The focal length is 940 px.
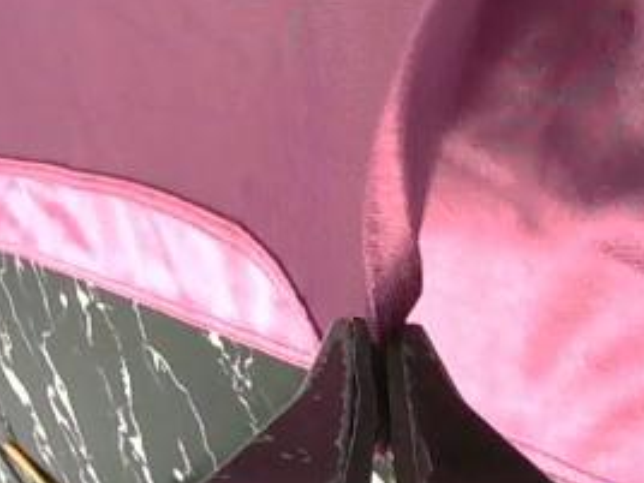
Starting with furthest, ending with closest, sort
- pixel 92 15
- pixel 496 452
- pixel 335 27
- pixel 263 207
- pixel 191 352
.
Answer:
pixel 191 352
pixel 92 15
pixel 263 207
pixel 335 27
pixel 496 452

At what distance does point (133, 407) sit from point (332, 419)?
0.32 m

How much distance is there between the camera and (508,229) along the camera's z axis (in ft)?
0.67

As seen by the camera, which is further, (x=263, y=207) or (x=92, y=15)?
(x=92, y=15)

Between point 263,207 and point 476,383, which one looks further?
point 263,207

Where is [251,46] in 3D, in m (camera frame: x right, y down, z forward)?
(-0.018, -0.050, 0.243)

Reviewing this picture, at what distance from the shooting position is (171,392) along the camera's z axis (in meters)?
0.37

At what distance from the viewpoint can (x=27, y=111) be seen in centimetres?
35.0

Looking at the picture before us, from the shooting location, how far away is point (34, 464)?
54.6 centimetres

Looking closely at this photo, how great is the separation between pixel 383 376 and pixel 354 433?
0.02m

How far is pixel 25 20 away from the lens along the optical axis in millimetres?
329

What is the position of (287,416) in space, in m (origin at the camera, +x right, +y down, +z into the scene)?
(-0.004, 0.019, 0.103)

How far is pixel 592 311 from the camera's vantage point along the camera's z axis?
0.19 metres

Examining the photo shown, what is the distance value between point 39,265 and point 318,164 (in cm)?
22.2

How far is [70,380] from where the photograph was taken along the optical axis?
1.475ft

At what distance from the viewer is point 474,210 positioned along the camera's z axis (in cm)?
20.9

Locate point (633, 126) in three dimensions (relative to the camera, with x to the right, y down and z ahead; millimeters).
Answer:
(58, -21, 170)

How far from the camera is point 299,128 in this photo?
0.24 metres

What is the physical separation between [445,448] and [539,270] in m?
0.12

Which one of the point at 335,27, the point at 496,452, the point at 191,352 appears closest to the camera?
the point at 496,452

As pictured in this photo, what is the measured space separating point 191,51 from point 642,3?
0.14 m

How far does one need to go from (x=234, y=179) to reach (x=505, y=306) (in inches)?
3.73

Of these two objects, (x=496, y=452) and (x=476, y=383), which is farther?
(x=476, y=383)
